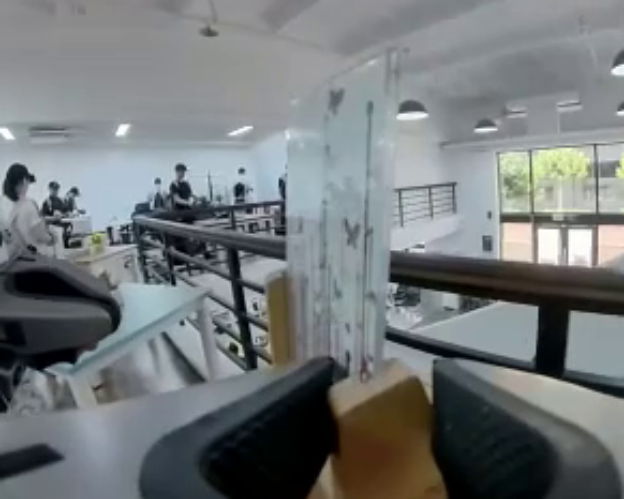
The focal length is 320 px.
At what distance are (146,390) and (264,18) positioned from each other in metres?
4.66

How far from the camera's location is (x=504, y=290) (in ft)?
1.84

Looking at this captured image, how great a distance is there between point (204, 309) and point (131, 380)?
3.974ft

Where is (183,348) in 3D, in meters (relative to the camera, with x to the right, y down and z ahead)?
(-0.957, 0.732, 2.420)

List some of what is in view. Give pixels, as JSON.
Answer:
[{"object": "card stand", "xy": [380, 437]}]

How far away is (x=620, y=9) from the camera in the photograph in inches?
92.57

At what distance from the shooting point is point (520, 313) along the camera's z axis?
1.87 m

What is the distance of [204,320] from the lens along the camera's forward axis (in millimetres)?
1579

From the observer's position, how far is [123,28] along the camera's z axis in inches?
135.45

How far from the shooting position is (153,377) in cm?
223.7

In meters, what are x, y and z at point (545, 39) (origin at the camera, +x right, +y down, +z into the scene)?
(3.367, -3.092, 3.324)

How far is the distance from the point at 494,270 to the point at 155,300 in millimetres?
1451

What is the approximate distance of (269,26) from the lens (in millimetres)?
4069

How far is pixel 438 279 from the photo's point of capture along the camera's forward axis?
0.68 meters
